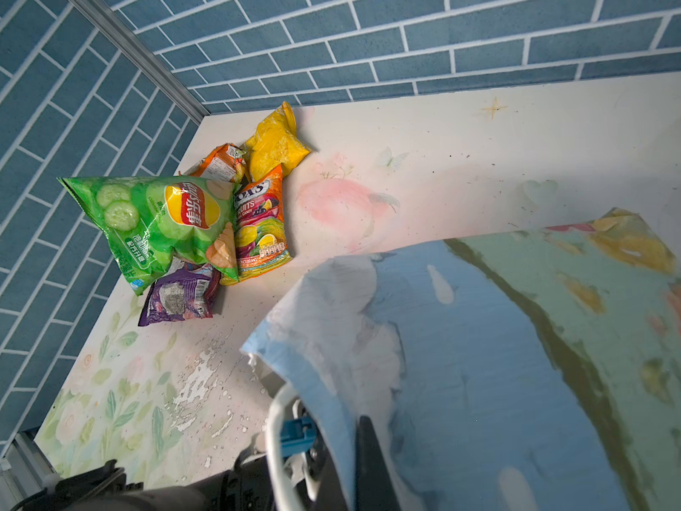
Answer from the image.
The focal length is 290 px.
Distance, the point at x=49, y=78 to the point at x=519, y=79?
A) 487 mm
B) 768 mm
Answer: B
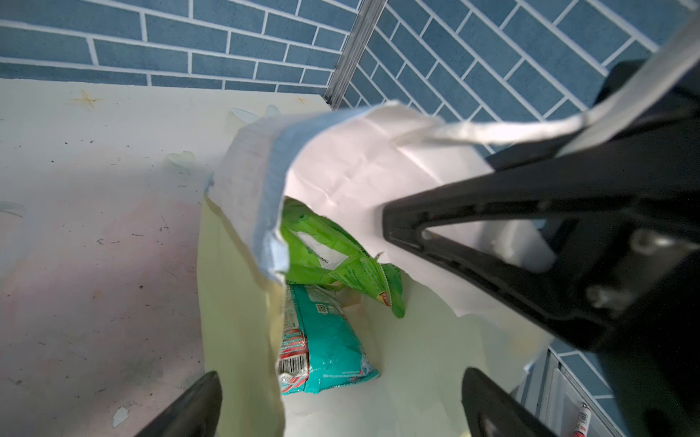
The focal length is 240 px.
Distance, the point at x=367, y=40 to the point at x=278, y=18?
A) 233 mm
B) 697 mm
C) 403 mm
D) 1207 mm
Answer: A
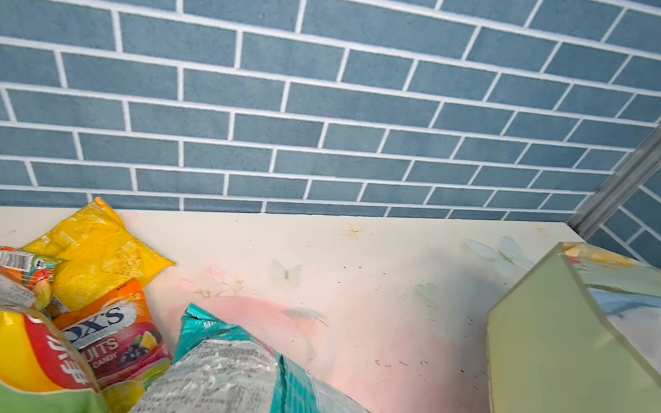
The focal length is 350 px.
Distance, the point at x=354, y=21 to the point at x=362, y=264?
A) 123 mm
B) 270 mm
C) 26 mm
D) 57 mm
Answer: B
